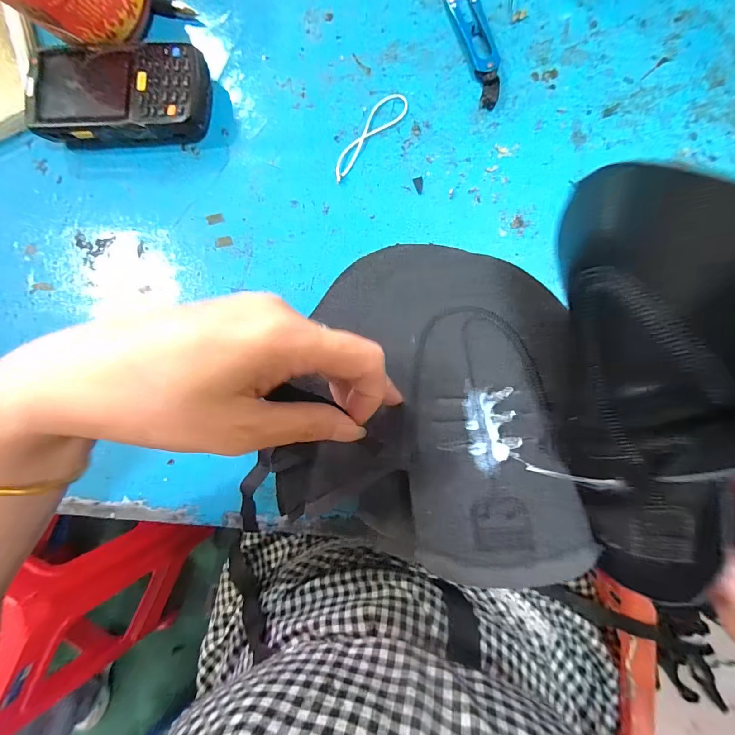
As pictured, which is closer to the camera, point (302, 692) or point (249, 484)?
point (302, 692)

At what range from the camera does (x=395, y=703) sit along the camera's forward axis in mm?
183

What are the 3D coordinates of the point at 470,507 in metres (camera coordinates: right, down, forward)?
(0.054, 0.074, 0.187)

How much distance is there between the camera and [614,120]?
0.25 meters

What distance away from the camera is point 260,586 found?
35.0 cm

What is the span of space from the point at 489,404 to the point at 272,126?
277 mm

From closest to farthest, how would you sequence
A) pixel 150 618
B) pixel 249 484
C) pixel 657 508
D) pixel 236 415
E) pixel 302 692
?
pixel 236 415 < pixel 657 508 < pixel 302 692 < pixel 249 484 < pixel 150 618

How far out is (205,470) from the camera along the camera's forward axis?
11.02 inches

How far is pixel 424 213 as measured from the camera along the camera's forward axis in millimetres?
268

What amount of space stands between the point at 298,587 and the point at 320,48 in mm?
455

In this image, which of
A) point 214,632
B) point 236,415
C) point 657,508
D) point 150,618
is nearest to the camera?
point 236,415

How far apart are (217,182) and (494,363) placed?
0.26 metres

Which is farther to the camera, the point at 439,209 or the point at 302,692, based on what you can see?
the point at 439,209

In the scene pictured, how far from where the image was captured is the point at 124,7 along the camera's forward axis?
0.922ft

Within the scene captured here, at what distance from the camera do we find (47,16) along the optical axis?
26.2 centimetres

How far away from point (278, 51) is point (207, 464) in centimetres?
34.3

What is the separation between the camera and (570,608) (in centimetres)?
31.5

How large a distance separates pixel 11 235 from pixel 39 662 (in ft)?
2.55

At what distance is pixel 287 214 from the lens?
0.28m

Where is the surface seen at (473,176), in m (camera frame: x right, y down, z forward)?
(0.079, -0.142, 0.264)

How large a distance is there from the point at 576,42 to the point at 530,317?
0.22m

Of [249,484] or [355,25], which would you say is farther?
[355,25]

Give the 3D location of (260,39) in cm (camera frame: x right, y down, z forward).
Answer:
(-9.0, -27.6, 29.8)
